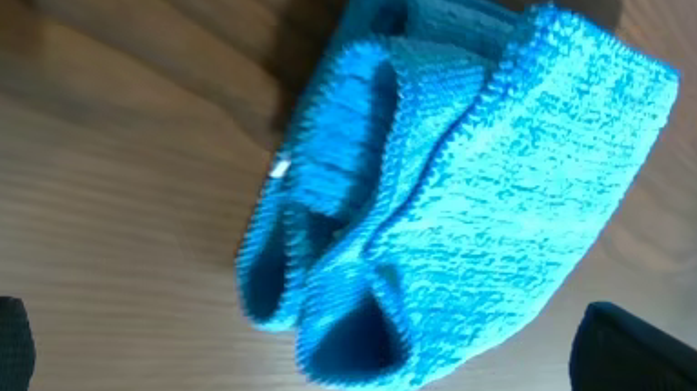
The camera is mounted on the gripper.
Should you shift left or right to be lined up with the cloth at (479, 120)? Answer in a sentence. For alignment with the cloth at (479, 120), the direction of travel is right.
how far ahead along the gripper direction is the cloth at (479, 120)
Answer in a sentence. The cloth at (479, 120) lies ahead of the gripper tips, along the gripper axis, by 61 mm.
